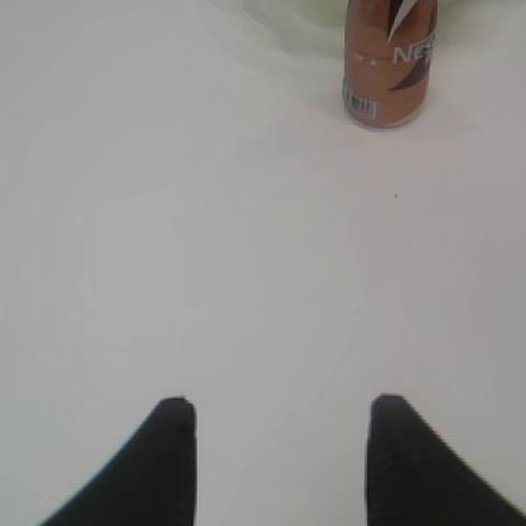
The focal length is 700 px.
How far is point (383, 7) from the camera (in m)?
0.416
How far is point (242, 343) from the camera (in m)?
0.388
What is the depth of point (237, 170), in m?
0.469
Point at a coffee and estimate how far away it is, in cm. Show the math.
Location: (389, 52)
Endpoints: (344, 34), (432, 36)
Size in the image = sqrt((432 - 344)^2 + (36 - 34)^2) = 88 px
Actual size ≈ 5.4 cm
Depth = focal length * actual size / size in the image = 700 * 5.4 / 88 = 43.0 cm
